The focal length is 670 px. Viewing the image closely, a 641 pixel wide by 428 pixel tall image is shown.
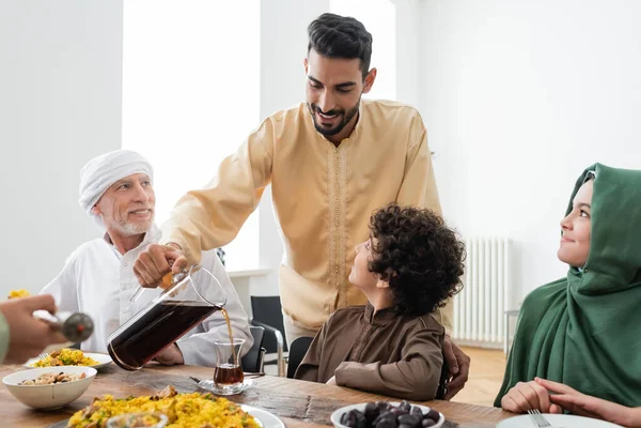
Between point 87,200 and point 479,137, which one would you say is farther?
point 479,137

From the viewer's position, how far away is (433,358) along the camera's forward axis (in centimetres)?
165

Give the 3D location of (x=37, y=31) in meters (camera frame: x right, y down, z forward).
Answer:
(-1.30, -0.84, 3.09)

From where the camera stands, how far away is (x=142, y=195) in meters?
2.43

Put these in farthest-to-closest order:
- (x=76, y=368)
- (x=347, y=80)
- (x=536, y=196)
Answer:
1. (x=536, y=196)
2. (x=347, y=80)
3. (x=76, y=368)

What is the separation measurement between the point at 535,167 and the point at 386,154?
15.4 ft

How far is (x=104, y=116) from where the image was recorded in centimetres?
346

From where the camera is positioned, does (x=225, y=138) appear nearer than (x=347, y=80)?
No

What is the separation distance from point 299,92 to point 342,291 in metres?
3.33

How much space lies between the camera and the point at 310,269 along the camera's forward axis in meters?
2.28

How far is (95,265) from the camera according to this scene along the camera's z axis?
7.99 feet

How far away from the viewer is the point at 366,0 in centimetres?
675

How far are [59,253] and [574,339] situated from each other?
2.40 metres

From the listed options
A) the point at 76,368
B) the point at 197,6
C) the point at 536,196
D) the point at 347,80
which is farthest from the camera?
the point at 536,196

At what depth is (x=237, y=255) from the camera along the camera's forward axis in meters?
5.05

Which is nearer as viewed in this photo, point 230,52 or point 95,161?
point 95,161

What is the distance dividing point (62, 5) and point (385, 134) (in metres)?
1.89

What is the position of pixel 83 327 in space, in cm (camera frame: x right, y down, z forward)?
(-37, 18, 106)

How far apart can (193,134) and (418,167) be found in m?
2.81

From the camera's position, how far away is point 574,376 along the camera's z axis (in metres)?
1.75

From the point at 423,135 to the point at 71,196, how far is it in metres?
1.86

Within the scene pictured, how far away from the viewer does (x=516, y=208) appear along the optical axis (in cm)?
666

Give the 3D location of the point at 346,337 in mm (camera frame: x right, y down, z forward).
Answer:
(75, 354, 1918)
